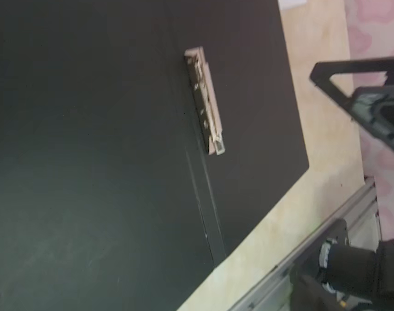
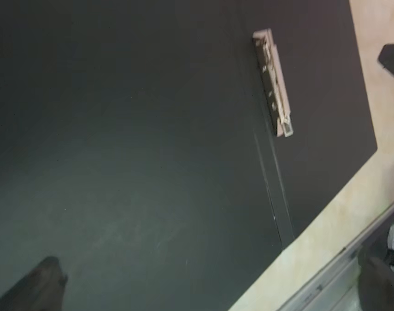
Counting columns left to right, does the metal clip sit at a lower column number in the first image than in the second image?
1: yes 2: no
1
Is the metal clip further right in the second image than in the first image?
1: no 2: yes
2
